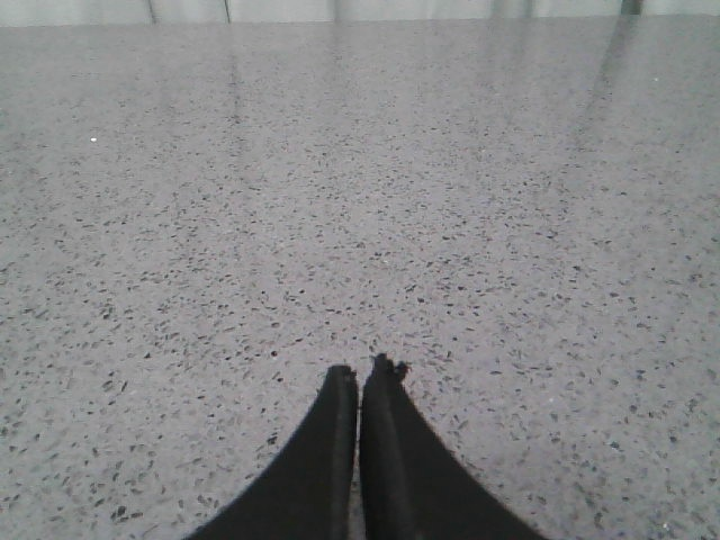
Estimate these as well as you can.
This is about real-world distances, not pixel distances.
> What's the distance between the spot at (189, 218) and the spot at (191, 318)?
distance from the spot at (189, 218) to the spot at (191, 318) is roughly 0.068 m
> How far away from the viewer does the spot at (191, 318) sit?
The z-distance from the camera to the spot at (191, 318) is 0.196 m.
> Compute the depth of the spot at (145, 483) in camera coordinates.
In this image, the depth of the spot at (145, 483) is roughly 0.146 m.
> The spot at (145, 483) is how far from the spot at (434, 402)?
The distance of the spot at (434, 402) from the spot at (145, 483) is about 0.082 m.
